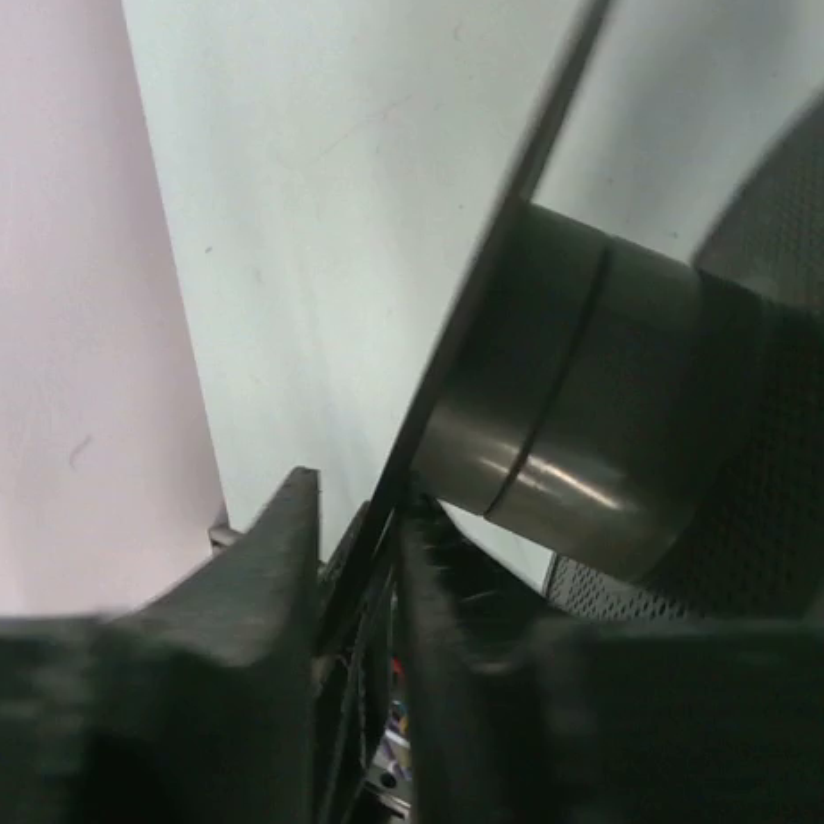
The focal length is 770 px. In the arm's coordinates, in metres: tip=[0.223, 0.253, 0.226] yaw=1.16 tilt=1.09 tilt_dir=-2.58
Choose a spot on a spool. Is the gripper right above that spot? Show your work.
Spool: pixel (598, 379)
Spot straight below the gripper: (491, 448)
Gap right in the image ≈ 0.010 m
Gap up in the image ≈ 0.015 m
Image right, in the arm's axes = (cos(yaw), sin(yaw)) = (cos(1.16), sin(1.16)) = (0.399, 0.917)
Image up, in the arm's axes = (-sin(yaw), cos(yaw)) = (-0.917, 0.399)
Move = gap right · image right + gap up · image up = 0.010 · (0.399, 0.917) + 0.015 · (-0.917, 0.399) = (-0.010, 0.015) m
Target = tip + move = (0.223, 0.253) + (-0.010, 0.015) = (0.213, 0.268) m
Distance to move = √((-0.010)² + 0.015²) = 0.018 m
Lined up (within 0.02 m)? 0.018 < 0.02, so yes
